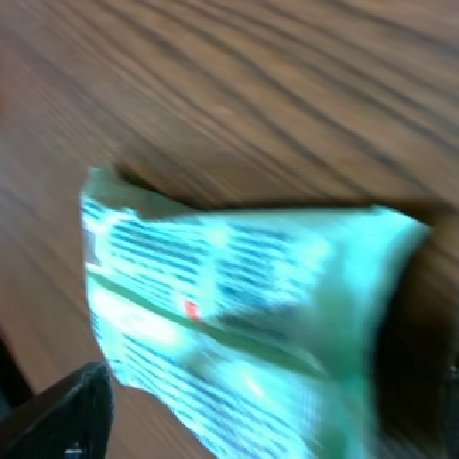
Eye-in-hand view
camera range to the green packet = 10 cm.
